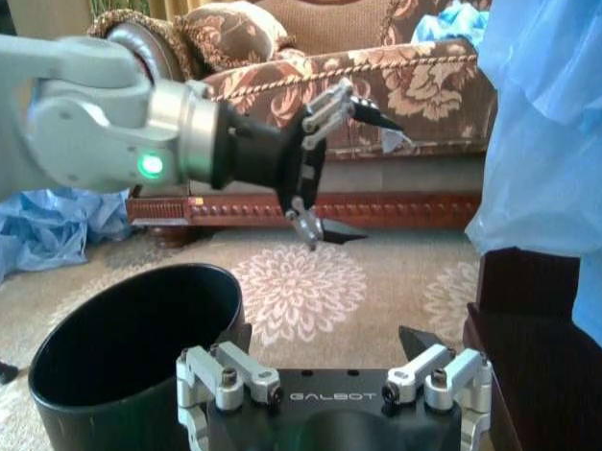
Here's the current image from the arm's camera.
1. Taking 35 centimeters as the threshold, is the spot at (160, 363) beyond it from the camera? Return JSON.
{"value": true}
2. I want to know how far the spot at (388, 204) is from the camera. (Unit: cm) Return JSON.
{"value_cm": 96.7}
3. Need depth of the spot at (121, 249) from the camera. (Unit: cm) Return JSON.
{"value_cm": 123.3}
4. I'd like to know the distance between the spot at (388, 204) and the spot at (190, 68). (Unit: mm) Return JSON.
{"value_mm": 736}
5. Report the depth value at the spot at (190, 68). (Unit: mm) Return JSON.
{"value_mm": 1054}
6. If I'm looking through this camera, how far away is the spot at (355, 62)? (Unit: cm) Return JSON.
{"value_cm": 85.5}
